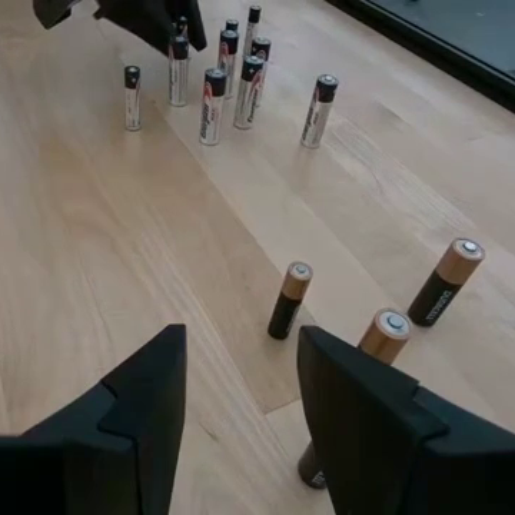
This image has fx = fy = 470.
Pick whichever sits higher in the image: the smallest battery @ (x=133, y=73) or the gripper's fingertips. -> In the image, the smallest battery @ (x=133, y=73) appears higher than the gripper's fingertips.
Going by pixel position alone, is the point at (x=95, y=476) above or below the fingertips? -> The point at (x=95, y=476) appears below the fingertips in the photo.
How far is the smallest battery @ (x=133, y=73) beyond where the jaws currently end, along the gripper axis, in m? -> In the pointing direction, the distance still to close between the jaws and the smallest battery @ (x=133, y=73) is 0.218m.
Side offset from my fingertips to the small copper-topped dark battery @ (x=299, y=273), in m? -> The arm's lateral step to align the jaws with the small copper-topped dark battery @ (x=299, y=273) is 0.027m to the right.
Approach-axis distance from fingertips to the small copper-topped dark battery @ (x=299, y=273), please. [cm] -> For the fingertips to be even with the small copper-topped dark battery @ (x=299, y=273), the arm must advance 7.2cm.
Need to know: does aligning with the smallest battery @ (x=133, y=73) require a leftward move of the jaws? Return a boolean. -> true
